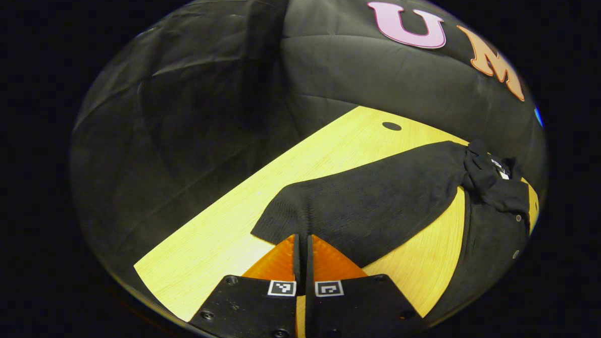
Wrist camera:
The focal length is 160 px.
Operator: depth from camera for the yellow wooden table near x=226, y=238
In m, please. Just the number.
Robot: 0.131
Operator: Can you tell how far the spot at x=338, y=143 is from the camera, in m? Just the number.
Robot: 0.268
Operator: What's the straight distance from the spot at x=391, y=273 over to the yellow wooden table near x=226, y=238, in m? Just the number.
Robot: 0.159
Operator: Who is nearer to the camera, the spot at x=307, y=110 or the spot at x=415, y=203?
Robot: spot at x=415, y=203
Operator: Now find how far the spot at x=309, y=104 is from the spot at x=338, y=143. In m, please. Just the number.
Robot: 0.434
